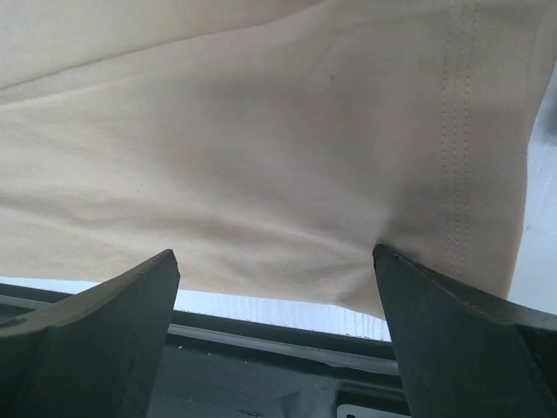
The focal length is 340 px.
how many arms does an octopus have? eight
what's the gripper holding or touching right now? the fingers are open with nothing held between them, though the right fingertip looks like it may be touching the fabric.
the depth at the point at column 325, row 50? 0.116 m.
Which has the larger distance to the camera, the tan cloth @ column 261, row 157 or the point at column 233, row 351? The point at column 233, row 351 is deeper.
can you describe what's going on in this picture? a piece of beige fabric with some soft wrinkles is spread over a pale surface. two dark gripper fingers come in from the bottom corners, and a dark frame or edge runs along the bottom of the view.
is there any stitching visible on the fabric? yes, on the right side
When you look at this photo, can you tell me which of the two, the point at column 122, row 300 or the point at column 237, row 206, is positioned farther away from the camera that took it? The point at column 237, row 206 is the farther one.
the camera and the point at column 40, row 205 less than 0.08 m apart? No
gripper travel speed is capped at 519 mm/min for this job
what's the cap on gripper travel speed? it's capped at 519 mm/min.
